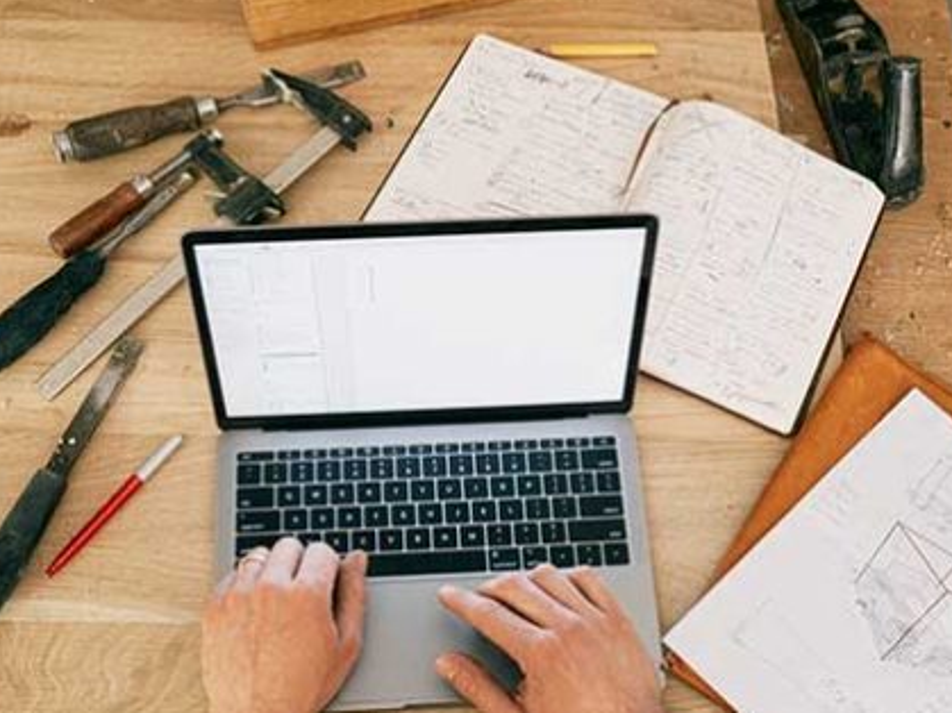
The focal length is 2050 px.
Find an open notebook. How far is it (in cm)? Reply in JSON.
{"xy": [675, 171], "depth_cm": 154.2}
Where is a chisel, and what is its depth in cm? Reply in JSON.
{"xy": [178, 116], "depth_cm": 155.9}
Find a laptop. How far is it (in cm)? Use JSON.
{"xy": [430, 412], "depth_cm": 143.9}
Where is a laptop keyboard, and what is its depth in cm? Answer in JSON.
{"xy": [444, 505], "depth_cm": 141.9}
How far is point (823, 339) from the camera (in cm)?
149.4
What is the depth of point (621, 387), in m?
1.432
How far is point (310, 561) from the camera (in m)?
1.376
